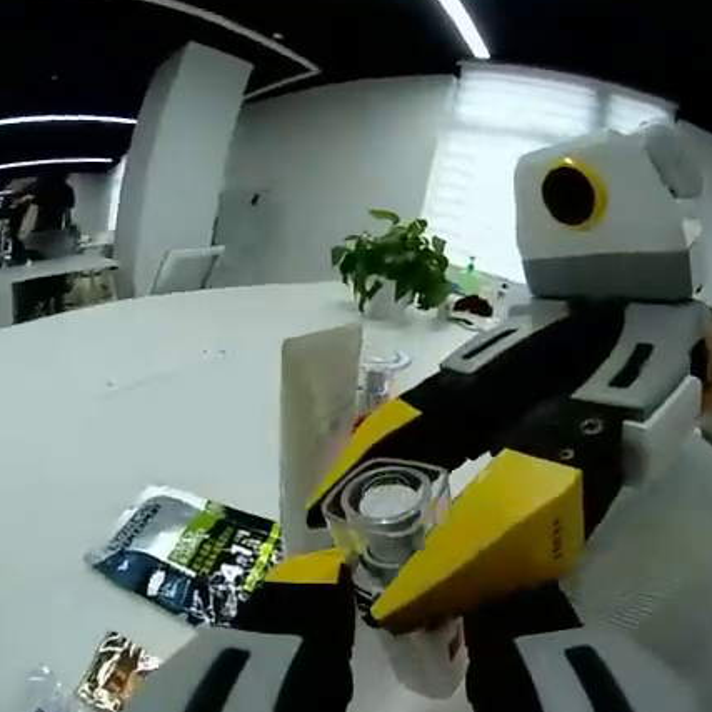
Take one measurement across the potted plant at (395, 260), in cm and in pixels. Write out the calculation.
True size ≈ 33.7 cm
Edges: (338, 270), (444, 252)
Apparent size = √((444 - 338)² + (270 - 252)²) = 108 px
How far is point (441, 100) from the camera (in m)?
2.091
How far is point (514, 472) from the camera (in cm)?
7.0
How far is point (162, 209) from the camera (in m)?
1.925
